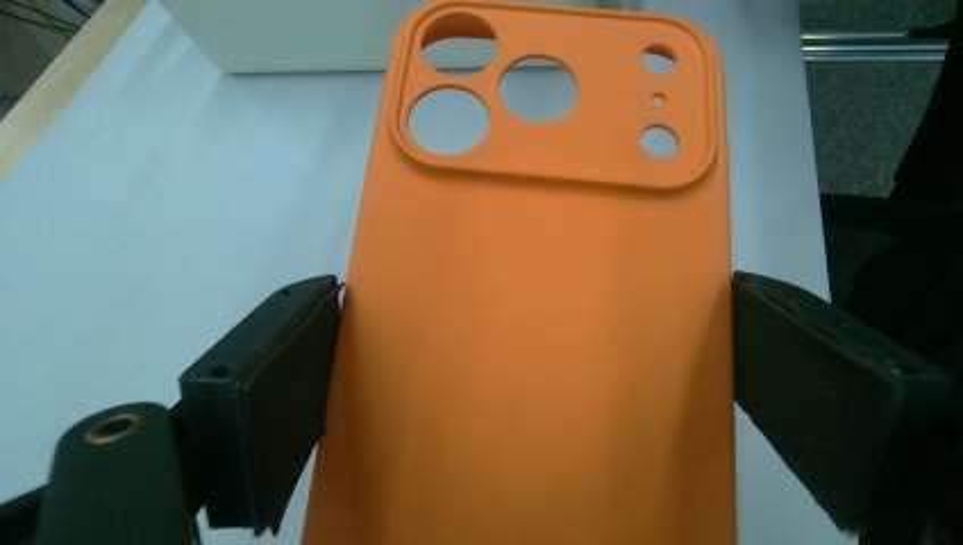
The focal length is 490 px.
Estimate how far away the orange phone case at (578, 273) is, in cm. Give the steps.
Physical size ≈ 6.9 cm
Endpoints: (350, 273), (727, 273)
Size in pixels = 727 - 350 = 377 px
Distance from the camera = focal length * physical size / size in pixels = 490 * 6.9 / 377 = 9.0 cm
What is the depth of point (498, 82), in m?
0.10
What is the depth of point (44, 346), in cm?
26.8
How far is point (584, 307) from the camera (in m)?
0.09
